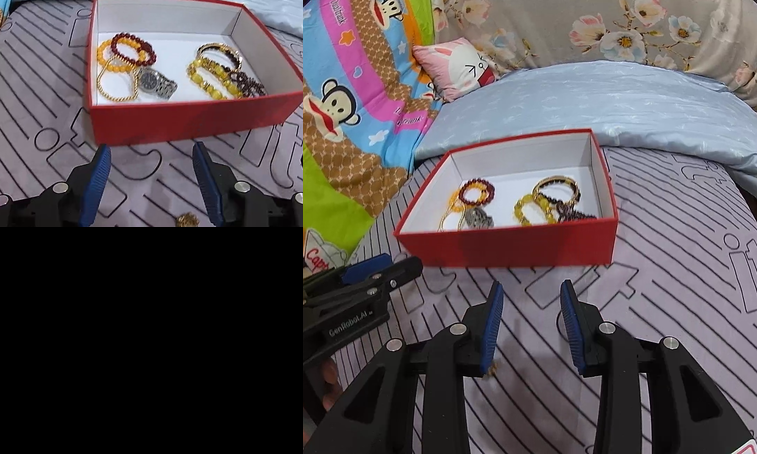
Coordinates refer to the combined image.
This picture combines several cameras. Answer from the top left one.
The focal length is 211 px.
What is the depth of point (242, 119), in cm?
19.0
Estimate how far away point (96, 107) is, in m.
0.136
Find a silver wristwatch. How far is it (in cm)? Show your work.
Position in the image: (155, 82)
Opposite edges: (139, 76), (175, 91)
Size in pixels = √((175 - 139)² + (91 - 76)²) = 39 px
Actual size ≈ 4.4 cm
Depth = focal length · actual size / size in pixels = 211 · 4.4 / 39 = 23.8 cm
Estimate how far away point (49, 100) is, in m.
0.209
